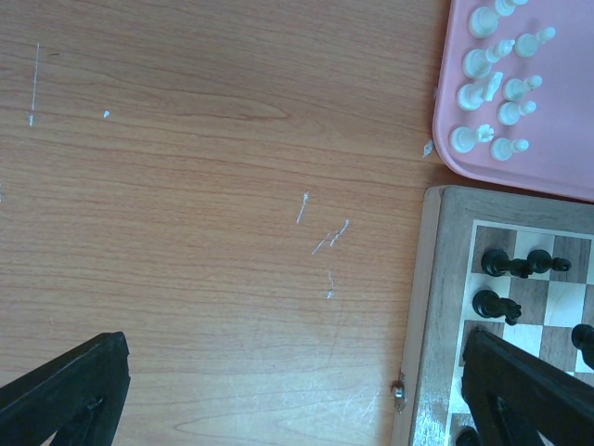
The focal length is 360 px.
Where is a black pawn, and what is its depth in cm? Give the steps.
Pixel: (489, 306)
Endpoints: (473, 297), (518, 318)
Span in the image = √((518 − 473)² + (318 − 297)²) = 50 px
Actual span ≈ 2.9 cm
Depth = focal length × actual span ÷ span in the image = 360 × 2.9 ÷ 50 = 20.9 cm
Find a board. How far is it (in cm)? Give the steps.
Pixel: (467, 222)
Endpoints: (409, 313), (570, 334)
Span in the image = √((570 − 409)² + (334 − 313)²) = 162 px
Actual span ≈ 11.2 cm
Depth = focal length × actual span ÷ span in the image = 360 × 11.2 ÷ 162 = 24.9 cm
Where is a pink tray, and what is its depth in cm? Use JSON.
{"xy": [558, 163], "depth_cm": 26.5}
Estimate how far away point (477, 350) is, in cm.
8.8
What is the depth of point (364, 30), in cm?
23.8
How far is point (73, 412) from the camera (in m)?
0.073
